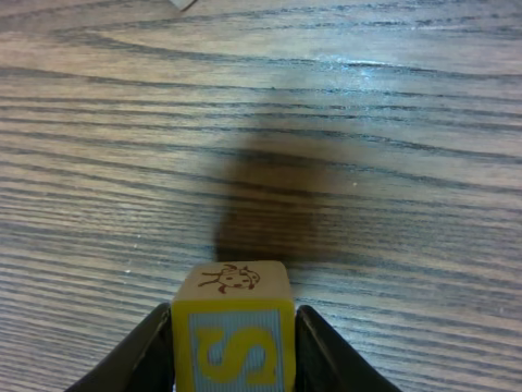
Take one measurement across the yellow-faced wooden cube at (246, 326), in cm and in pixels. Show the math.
Real size ≈ 2.9 cm
Endpoints: (172, 326), (294, 326)
Apparent size = 294 − 172 = 122 px
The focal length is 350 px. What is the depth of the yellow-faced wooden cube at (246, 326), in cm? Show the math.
Distance = focal length × real size ÷ apparent size = 350 × 2.9 ÷ 122 = 8.3 cm
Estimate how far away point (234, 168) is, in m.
0.121
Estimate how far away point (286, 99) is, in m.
0.115
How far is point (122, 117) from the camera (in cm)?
12.6
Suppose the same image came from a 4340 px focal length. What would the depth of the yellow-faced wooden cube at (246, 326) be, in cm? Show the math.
Distance = focal length × real size ÷ apparent size = 4340 × 2.9 ÷ 122 = 103.2 cm
